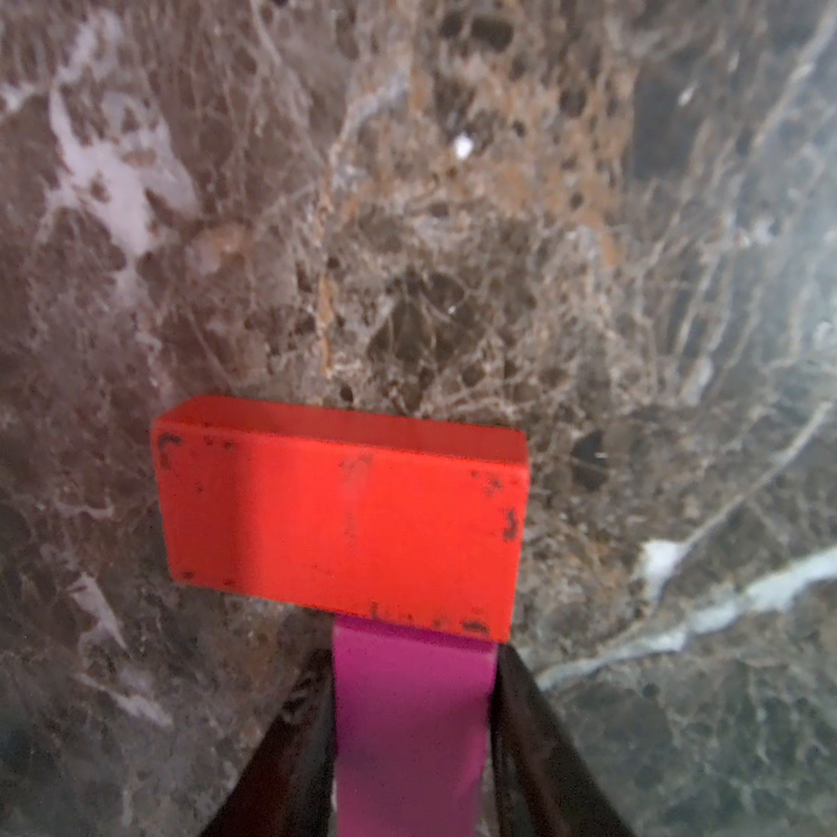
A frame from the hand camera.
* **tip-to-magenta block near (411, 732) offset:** 0.000m left, 0.000m down, 0.011m back
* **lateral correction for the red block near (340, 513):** left
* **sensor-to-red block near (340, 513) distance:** 0.076m
